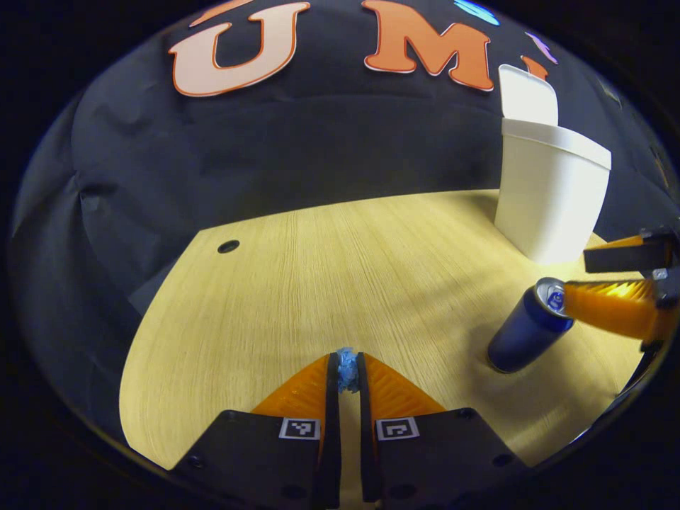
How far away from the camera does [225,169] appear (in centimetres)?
38.6

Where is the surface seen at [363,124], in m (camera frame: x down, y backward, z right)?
(-0.288, -0.371, 0.043)

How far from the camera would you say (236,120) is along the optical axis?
1.064 feet

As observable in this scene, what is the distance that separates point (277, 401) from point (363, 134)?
1.525 ft

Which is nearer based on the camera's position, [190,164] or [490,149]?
[190,164]

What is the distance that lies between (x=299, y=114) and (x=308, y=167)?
125 millimetres

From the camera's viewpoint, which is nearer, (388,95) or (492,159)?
(388,95)

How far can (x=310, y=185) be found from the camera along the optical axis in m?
0.44

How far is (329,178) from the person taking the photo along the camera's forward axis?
43.9cm

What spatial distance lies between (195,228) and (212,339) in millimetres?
339

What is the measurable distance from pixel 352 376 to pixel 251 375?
0.453 ft

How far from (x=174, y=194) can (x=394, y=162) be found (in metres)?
0.48

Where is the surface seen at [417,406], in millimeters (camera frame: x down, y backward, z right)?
(70, -69, 31)

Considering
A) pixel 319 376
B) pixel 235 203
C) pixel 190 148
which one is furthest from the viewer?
pixel 235 203

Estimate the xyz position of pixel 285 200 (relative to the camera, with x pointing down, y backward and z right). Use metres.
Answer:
(-0.132, -0.456, -0.116)

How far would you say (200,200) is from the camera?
41.2cm

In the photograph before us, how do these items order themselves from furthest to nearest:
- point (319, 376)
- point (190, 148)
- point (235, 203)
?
point (235, 203) > point (190, 148) > point (319, 376)

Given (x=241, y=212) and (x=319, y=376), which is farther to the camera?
(x=241, y=212)

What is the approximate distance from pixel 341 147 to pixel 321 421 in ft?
1.49

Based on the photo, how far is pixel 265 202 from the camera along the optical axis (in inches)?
17.83

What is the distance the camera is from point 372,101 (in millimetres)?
339

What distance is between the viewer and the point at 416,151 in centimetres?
42.5

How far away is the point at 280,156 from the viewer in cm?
39.2
